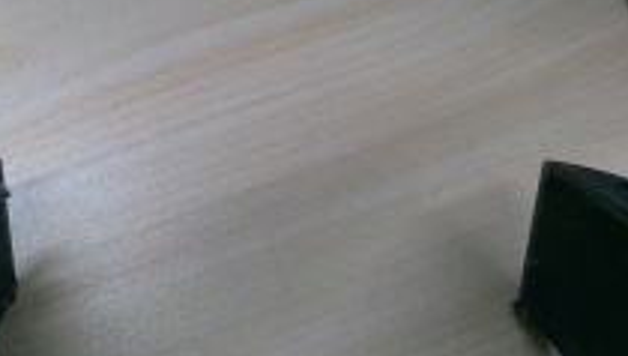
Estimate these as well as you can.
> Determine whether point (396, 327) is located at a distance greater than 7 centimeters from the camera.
yep
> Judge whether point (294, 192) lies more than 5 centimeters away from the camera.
yep
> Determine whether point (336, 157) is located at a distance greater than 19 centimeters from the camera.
nope
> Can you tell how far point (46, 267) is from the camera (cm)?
10.0 centimeters
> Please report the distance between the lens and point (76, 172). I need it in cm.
10.9 centimeters
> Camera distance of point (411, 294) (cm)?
10.8 centimeters
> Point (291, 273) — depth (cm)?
10.6 centimeters
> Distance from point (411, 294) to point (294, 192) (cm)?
2.5 centimeters
